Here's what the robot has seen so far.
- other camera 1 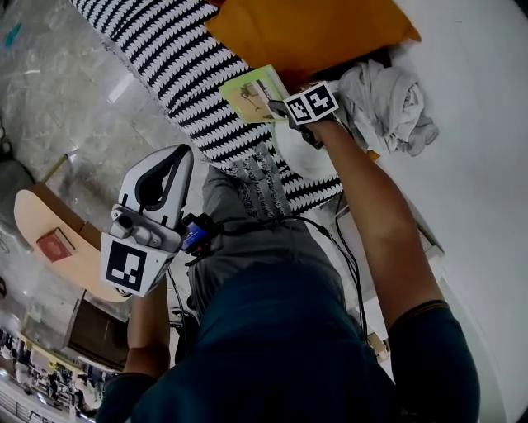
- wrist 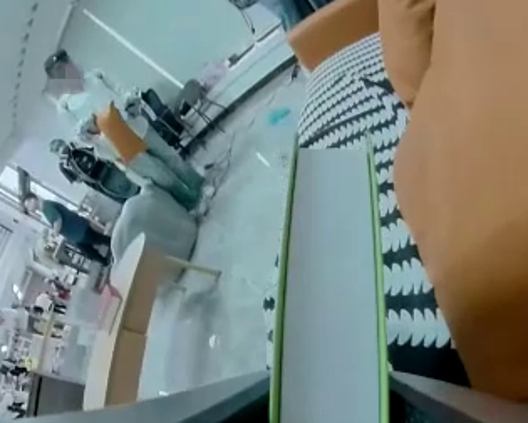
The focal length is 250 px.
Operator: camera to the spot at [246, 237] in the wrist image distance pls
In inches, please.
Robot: Around 57.5 inches.
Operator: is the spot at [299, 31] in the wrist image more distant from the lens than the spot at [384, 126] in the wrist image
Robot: Yes.
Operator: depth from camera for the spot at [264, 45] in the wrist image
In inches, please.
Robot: Around 103.1 inches.
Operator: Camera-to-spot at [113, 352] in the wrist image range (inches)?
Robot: Around 35.9 inches.
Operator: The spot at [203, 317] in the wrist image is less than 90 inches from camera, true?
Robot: Yes.
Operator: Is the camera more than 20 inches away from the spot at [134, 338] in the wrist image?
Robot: Yes.
